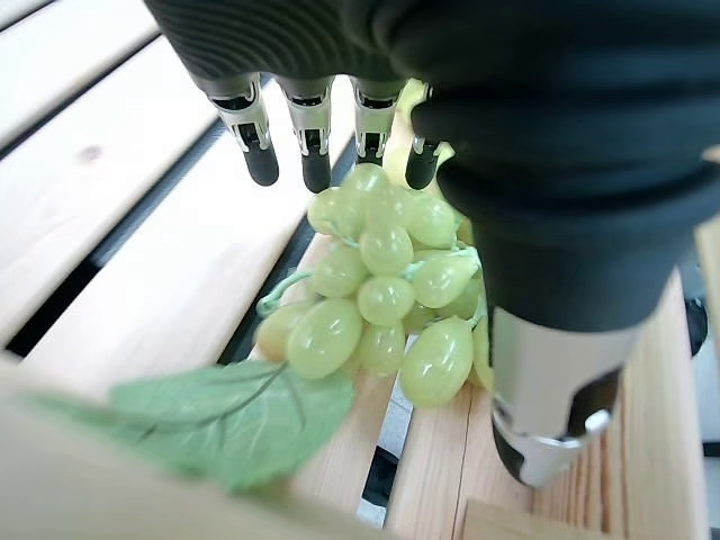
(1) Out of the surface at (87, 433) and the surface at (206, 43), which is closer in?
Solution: the surface at (206, 43)
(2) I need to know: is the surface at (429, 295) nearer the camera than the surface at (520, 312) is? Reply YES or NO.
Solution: NO
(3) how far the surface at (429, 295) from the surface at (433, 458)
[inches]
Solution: 3.1 inches
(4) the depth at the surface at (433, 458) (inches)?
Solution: 6.5 inches
